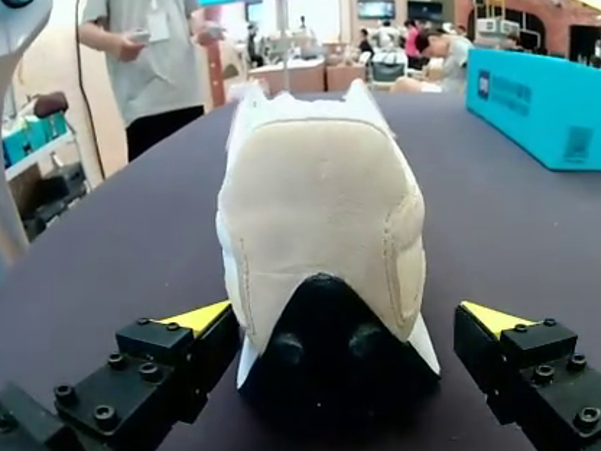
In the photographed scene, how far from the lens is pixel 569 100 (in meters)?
0.226

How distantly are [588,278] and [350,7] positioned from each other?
667.2cm

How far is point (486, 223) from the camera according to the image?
21.7 cm

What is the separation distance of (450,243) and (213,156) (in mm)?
356

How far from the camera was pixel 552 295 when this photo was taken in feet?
0.463

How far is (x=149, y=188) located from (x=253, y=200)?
349 millimetres

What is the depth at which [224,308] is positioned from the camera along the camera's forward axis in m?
0.113

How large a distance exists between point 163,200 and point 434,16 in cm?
686.4

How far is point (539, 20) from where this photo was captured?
369.0cm

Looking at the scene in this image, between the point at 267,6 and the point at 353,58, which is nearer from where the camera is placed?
the point at 353,58

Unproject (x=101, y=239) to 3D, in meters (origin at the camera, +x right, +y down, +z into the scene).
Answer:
(-0.211, 0.019, 0.272)

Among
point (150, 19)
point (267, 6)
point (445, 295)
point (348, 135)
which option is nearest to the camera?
point (348, 135)

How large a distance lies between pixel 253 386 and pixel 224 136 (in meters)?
0.479

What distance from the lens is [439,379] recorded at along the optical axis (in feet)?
0.396

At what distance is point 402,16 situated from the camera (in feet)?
16.333

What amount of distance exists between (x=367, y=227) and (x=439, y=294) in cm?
12.3

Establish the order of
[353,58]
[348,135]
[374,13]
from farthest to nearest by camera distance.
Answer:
[374,13]
[353,58]
[348,135]

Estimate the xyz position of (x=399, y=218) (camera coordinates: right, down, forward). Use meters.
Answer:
(0.025, -0.001, 0.075)

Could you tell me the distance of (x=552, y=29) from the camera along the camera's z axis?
353.7 centimetres

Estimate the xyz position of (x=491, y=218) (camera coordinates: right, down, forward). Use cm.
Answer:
(16.1, -0.3, 22.2)

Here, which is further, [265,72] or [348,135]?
[265,72]

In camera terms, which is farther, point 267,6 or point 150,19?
point 267,6

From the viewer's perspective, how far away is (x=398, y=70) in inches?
126.02
